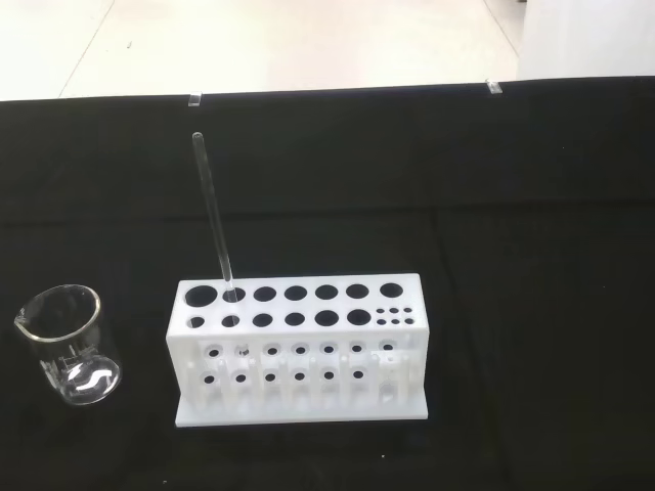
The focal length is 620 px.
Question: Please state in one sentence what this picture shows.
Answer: The picture shows an empty glass beaker beside a white test tube rack holding a thin glass rod, all set on a black covering.

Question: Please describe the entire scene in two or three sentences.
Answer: A white plastic test tube rack stands on a surface covered with black cloth, and a thin glass rod rests upright in one of its holes. An empty clear glass beaker is to the left of the rack. A pale floor is visible beyond the far edge of the black covering, which has two small clear pieces along it.

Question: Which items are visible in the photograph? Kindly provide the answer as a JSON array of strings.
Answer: ["glass beaker", "white test tube rack", "glass rod", "black cloth"]

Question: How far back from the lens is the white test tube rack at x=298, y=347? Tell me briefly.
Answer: Roughly 55.4cm from the viewpoint.

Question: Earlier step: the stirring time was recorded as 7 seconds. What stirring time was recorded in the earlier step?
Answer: The recorded stirring time was 7 seconds.

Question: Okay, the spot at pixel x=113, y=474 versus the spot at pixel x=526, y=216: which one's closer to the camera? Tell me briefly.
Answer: The spot at pixel x=113, y=474, it seems.

